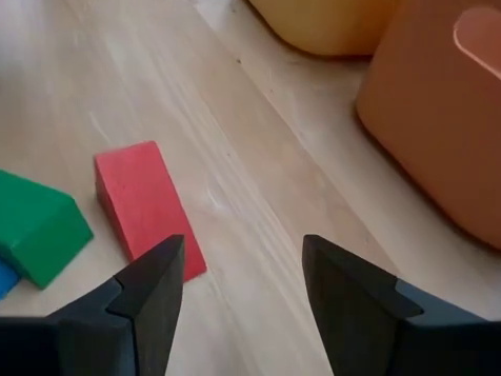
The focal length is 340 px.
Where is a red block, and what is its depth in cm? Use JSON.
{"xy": [138, 195], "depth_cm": 14.8}
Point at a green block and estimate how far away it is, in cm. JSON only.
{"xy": [23, 217], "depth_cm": 12.7}
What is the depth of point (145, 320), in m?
0.067
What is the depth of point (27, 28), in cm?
23.4
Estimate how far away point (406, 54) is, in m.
0.190
